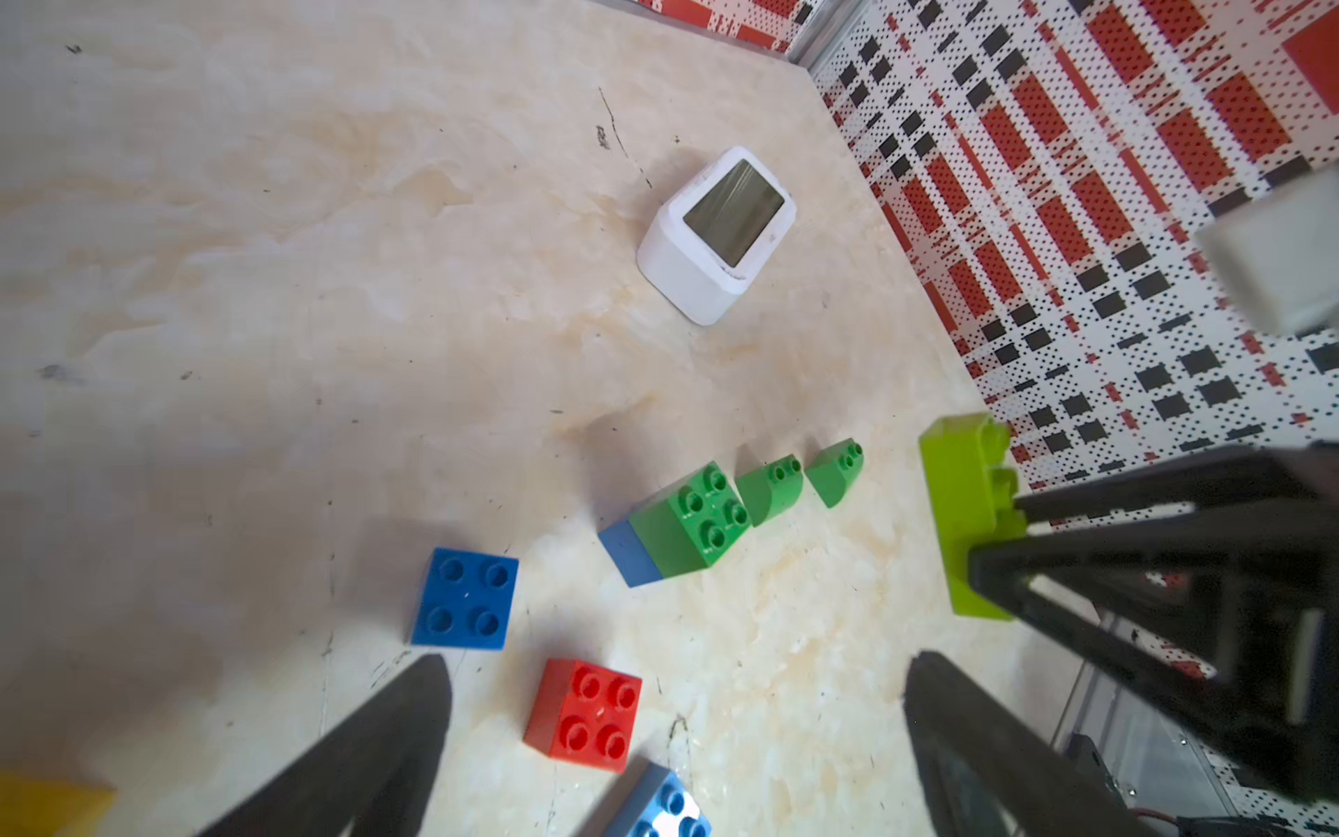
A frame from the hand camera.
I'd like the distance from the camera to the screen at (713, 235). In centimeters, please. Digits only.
31.4
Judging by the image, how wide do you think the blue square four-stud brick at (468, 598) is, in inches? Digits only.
1.2
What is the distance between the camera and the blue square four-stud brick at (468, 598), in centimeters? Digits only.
17.5
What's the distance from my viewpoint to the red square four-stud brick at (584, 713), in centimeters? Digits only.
18.2
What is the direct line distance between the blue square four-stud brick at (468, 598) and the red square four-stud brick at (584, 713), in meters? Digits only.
0.061
